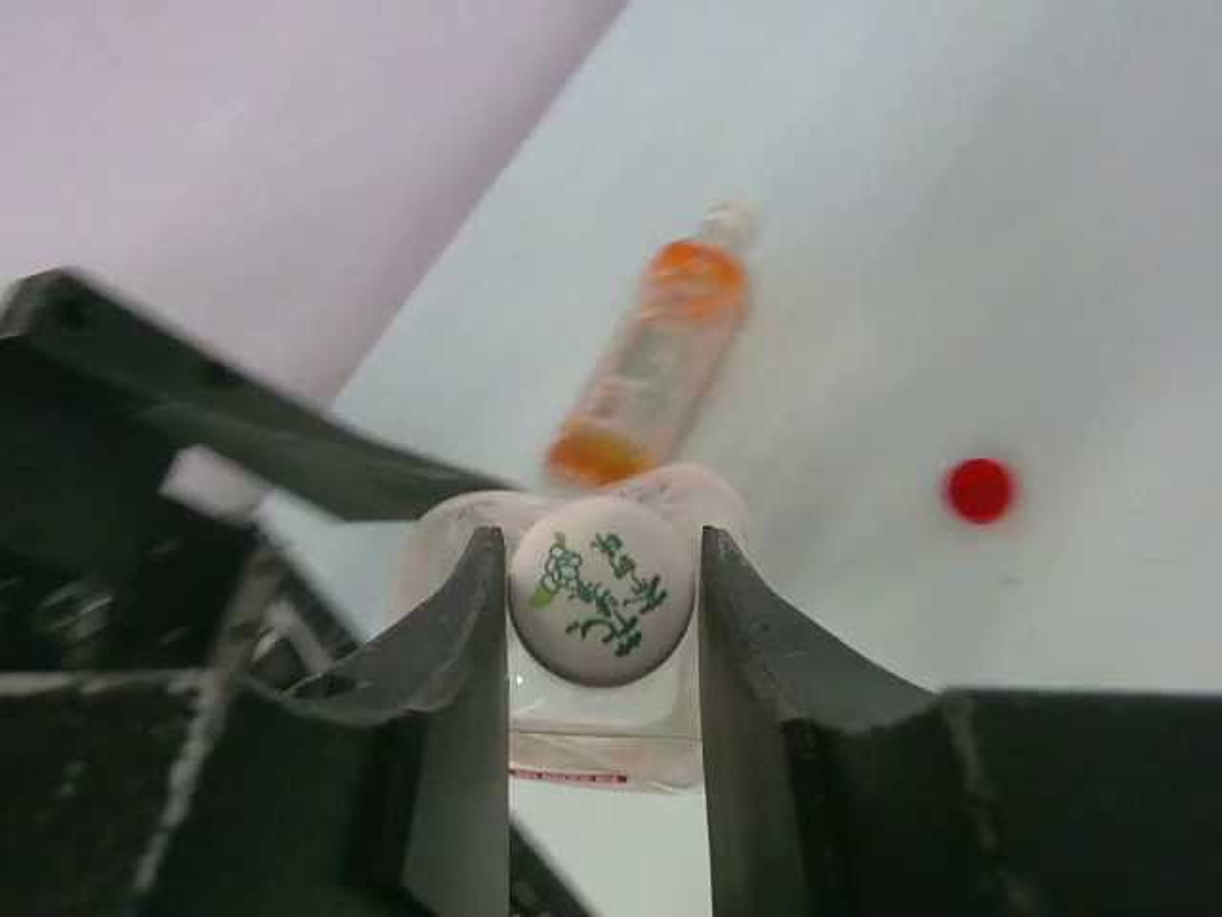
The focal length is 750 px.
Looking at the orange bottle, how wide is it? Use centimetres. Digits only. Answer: 6.6
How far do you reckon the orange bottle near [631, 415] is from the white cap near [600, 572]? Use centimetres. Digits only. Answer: 32.2
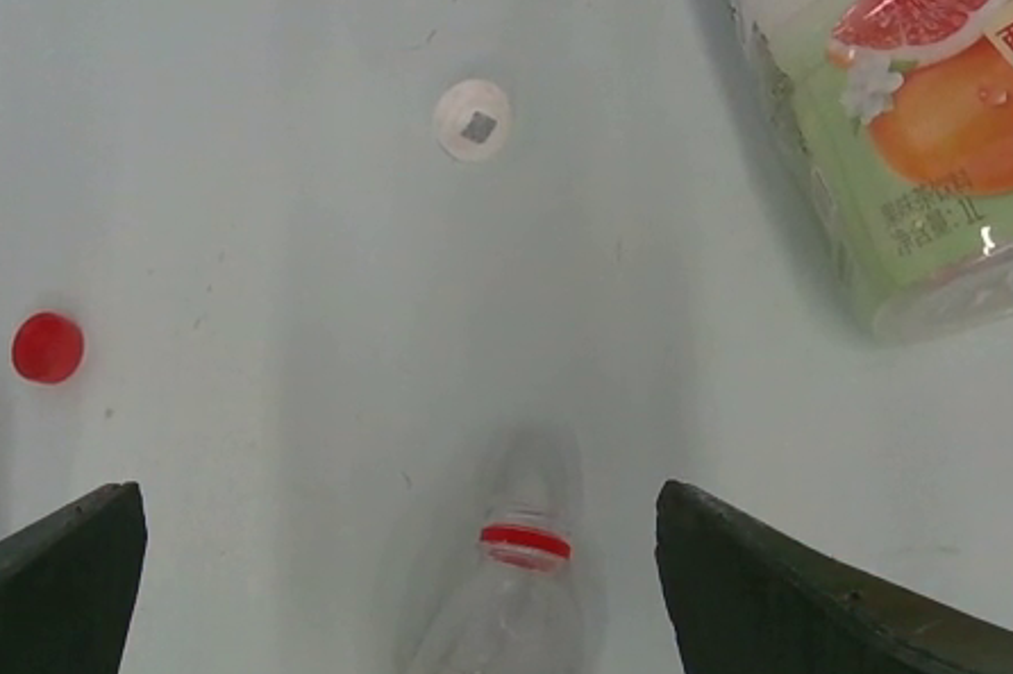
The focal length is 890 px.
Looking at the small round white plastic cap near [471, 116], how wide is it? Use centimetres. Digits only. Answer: 3.2
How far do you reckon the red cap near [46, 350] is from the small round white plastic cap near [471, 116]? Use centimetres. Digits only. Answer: 21.4
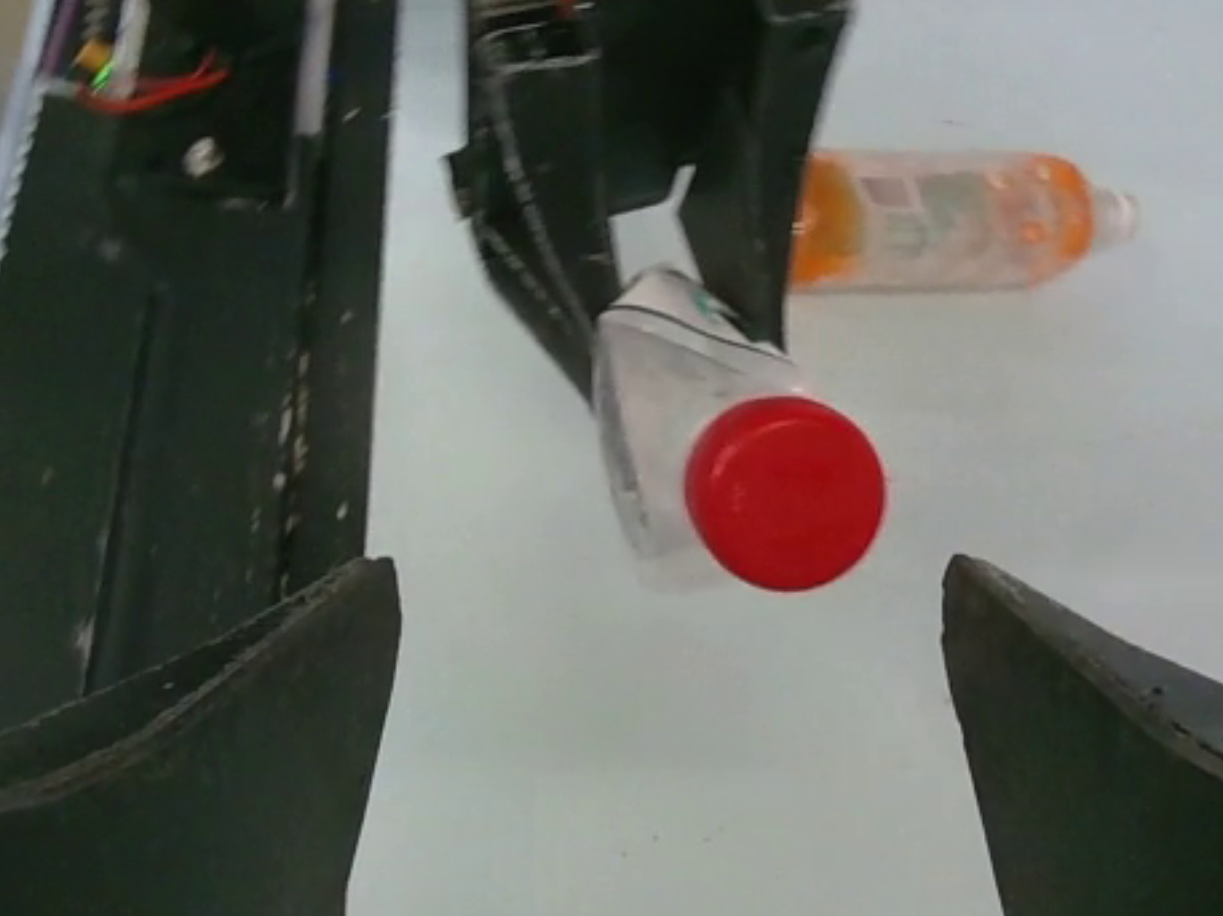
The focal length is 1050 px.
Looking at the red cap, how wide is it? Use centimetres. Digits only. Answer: 3.2
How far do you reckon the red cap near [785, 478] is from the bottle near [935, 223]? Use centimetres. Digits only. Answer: 36.9
